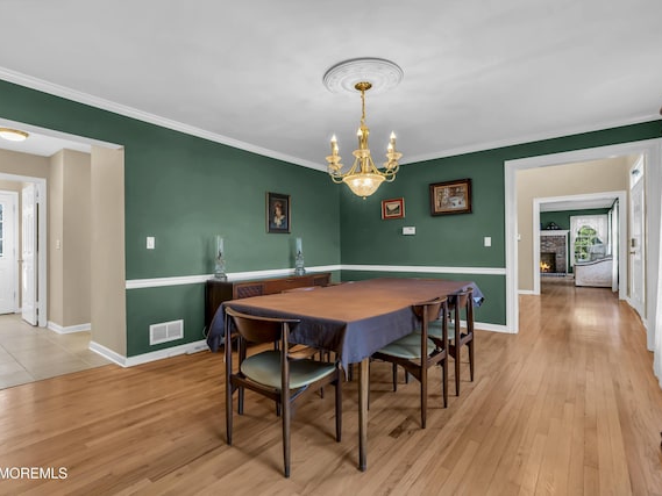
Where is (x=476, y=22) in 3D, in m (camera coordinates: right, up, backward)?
(0.87, 1.36, -2.09)

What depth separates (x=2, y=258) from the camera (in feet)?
18.4

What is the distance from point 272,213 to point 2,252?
4.76 metres

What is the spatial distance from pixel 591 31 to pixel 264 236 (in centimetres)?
379

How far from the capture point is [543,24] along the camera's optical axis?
83.9 inches

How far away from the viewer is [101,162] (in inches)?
141

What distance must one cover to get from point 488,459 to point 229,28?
2.90m

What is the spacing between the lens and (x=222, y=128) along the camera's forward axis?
3832 mm

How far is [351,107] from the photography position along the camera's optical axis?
332cm

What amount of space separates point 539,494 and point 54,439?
2.64 meters

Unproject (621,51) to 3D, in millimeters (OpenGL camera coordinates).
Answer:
(2037, 1379, -2454)

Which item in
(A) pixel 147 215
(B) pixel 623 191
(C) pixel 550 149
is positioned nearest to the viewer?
(A) pixel 147 215

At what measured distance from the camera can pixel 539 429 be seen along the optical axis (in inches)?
84.9

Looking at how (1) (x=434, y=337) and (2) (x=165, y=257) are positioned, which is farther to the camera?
(2) (x=165, y=257)

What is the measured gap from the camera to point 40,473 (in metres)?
1.71

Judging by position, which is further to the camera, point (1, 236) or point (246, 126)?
point (1, 236)

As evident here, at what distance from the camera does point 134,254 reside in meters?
3.31

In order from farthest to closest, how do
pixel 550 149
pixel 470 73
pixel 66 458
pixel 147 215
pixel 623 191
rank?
pixel 623 191 → pixel 550 149 → pixel 147 215 → pixel 470 73 → pixel 66 458

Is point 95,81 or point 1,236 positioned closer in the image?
point 95,81

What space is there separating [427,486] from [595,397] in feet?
5.82

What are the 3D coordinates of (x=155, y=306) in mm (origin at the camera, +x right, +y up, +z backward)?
(-1803, -596, -3475)

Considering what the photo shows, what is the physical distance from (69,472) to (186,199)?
2660 mm

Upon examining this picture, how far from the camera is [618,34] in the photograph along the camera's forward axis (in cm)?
225
